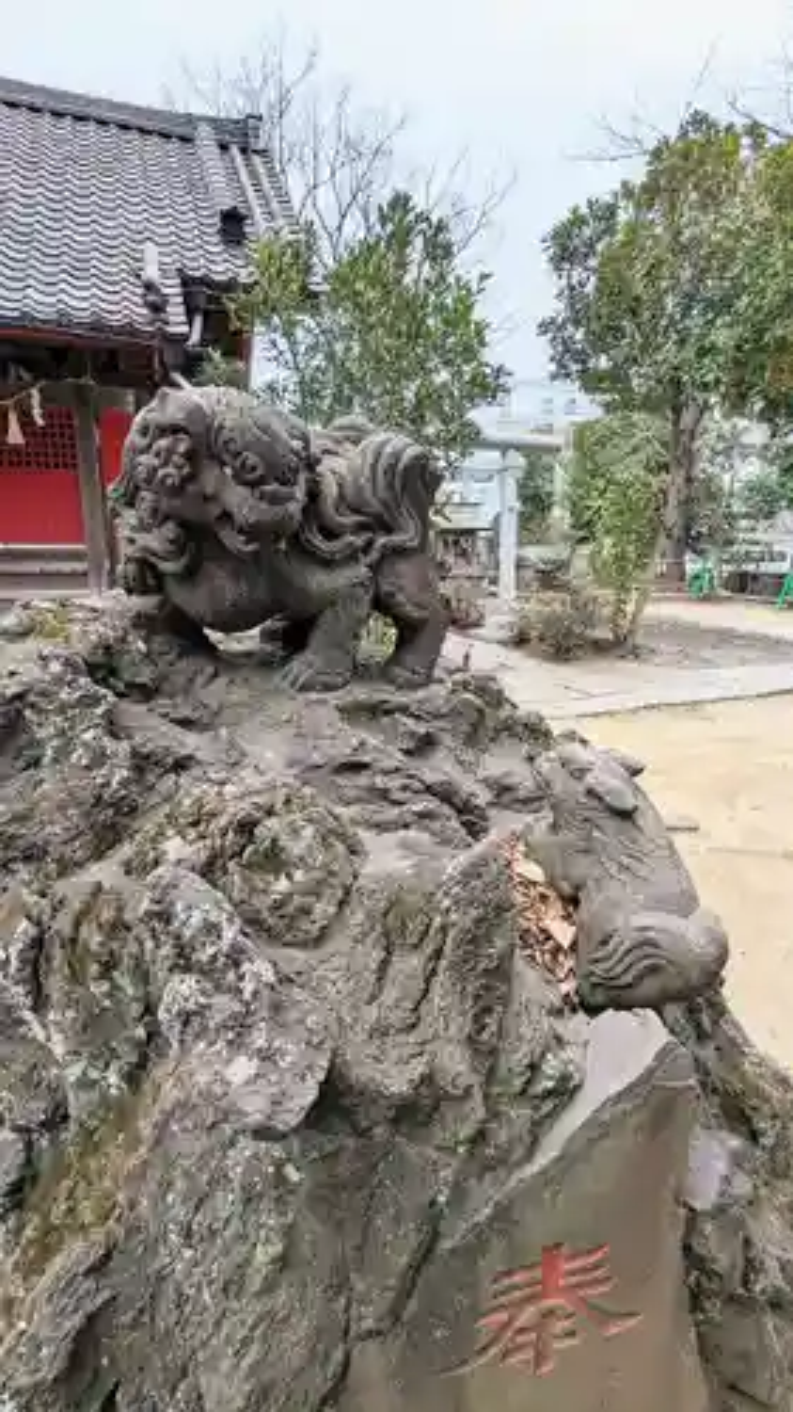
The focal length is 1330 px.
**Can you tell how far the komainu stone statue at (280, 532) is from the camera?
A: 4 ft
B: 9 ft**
B

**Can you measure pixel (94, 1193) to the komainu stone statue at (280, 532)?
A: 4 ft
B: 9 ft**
A

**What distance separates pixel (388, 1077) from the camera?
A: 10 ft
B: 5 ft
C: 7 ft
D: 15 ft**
C

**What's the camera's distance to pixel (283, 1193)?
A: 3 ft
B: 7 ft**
B

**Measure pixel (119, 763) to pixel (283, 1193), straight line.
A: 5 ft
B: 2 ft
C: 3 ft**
C

